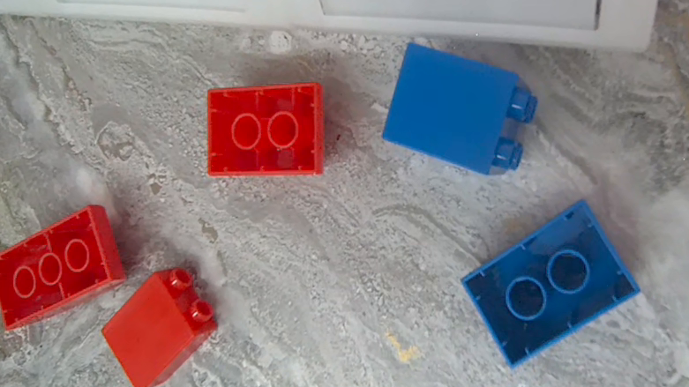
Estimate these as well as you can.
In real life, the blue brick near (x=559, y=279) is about 47 mm long.
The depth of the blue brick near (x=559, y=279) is 192 mm.
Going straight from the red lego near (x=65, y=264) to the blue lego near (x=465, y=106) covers 190 mm.
